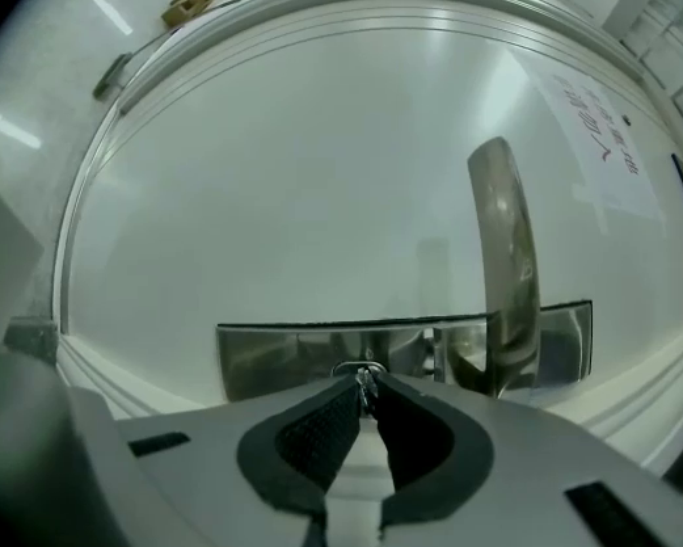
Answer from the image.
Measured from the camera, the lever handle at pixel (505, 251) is 0.069 m away.
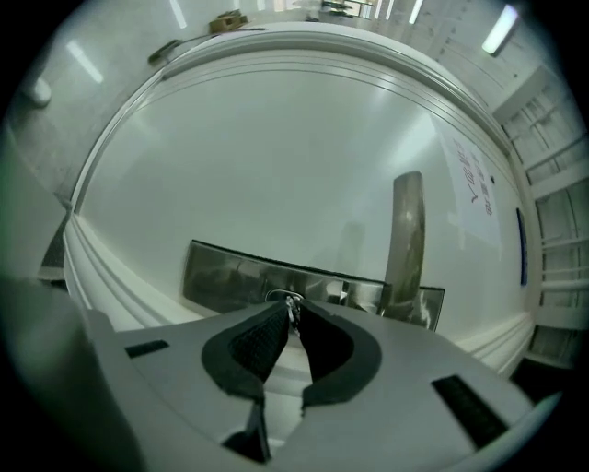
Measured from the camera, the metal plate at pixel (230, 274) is 0.133 m away.
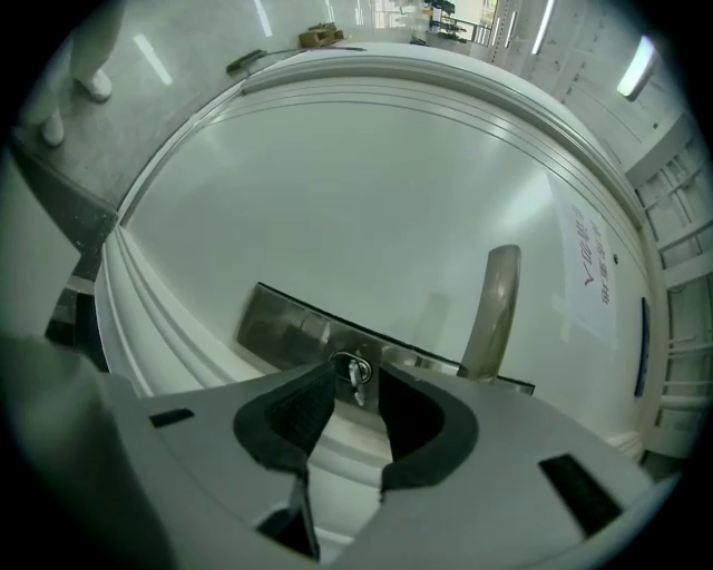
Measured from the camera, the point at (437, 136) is 0.222 m away.
